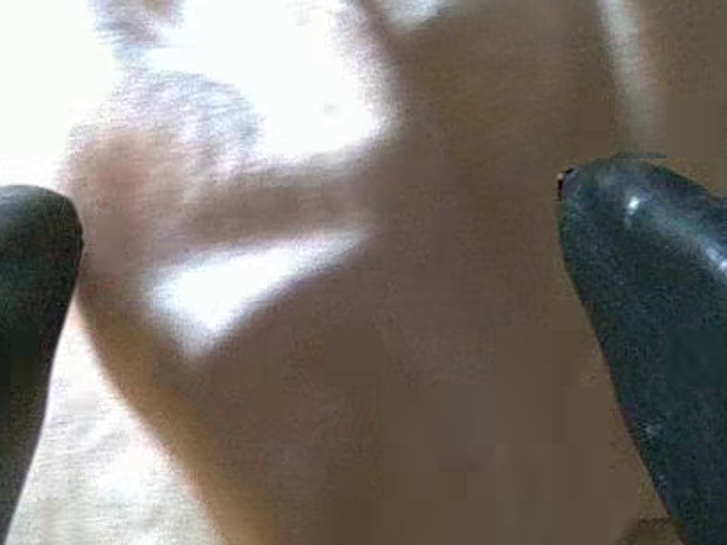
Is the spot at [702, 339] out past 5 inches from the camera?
No
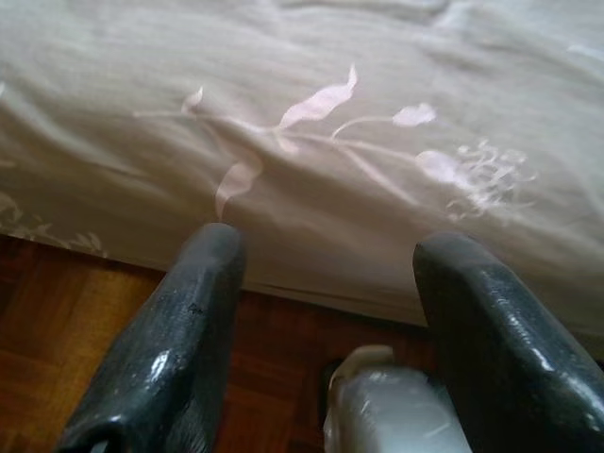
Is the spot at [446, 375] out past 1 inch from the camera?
Yes
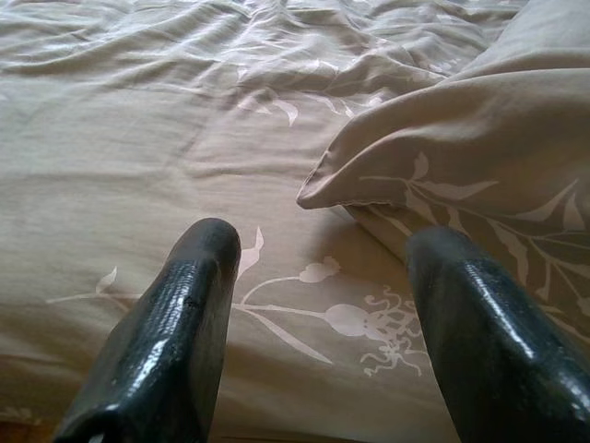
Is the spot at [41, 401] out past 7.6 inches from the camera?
Yes
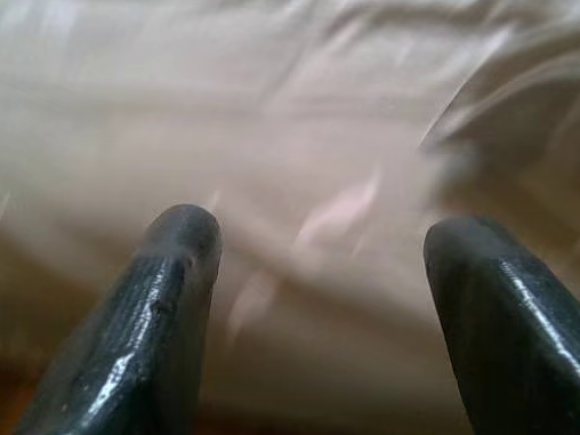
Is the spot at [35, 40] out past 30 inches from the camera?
No
